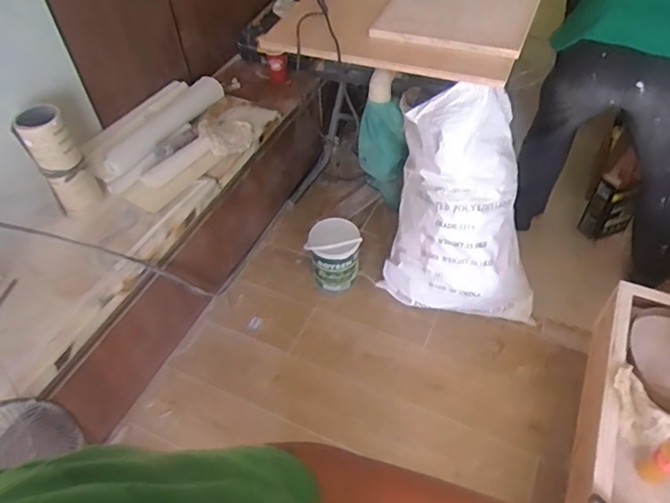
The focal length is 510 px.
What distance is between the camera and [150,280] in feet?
4.664

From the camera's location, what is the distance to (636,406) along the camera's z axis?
1088mm

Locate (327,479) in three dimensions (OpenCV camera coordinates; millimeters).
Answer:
(-6, 180, 401)

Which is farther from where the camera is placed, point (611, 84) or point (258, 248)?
point (258, 248)

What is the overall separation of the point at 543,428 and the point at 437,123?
0.904 m

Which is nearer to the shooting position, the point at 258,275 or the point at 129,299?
the point at 129,299

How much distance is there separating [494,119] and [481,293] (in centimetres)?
52.5

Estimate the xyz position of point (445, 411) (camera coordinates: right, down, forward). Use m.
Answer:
(0.330, 0.480, 1.525)

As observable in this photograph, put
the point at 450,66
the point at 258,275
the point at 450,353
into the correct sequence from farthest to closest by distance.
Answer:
the point at 258,275, the point at 450,353, the point at 450,66

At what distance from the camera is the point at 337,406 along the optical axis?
157.6 centimetres

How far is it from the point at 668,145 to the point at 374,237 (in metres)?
1.049

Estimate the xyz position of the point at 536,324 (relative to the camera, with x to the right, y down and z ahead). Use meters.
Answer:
(0.652, 0.235, 1.649)

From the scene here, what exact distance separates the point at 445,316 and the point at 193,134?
39.76 inches

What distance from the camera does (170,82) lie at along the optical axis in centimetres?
184.4

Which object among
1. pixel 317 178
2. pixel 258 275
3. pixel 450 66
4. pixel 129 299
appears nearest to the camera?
pixel 450 66

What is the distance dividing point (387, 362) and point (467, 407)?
273 millimetres

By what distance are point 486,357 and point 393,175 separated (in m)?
0.786

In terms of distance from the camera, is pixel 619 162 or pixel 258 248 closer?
pixel 619 162

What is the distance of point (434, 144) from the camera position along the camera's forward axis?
1.404 meters

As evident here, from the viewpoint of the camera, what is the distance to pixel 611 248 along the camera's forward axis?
5.860ft

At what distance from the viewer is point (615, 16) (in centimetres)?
117.6

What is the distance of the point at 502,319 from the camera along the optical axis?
1.632 meters

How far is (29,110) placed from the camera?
1.362 meters
